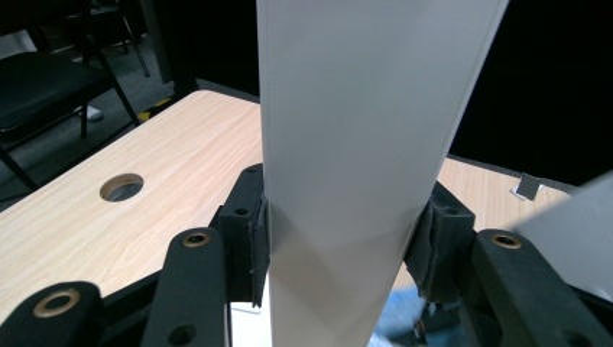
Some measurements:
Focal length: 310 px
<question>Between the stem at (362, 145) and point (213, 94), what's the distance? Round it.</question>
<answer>53 cm</answer>
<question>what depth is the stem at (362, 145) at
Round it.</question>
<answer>7 cm</answer>
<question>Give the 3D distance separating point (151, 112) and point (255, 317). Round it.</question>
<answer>150 cm</answer>
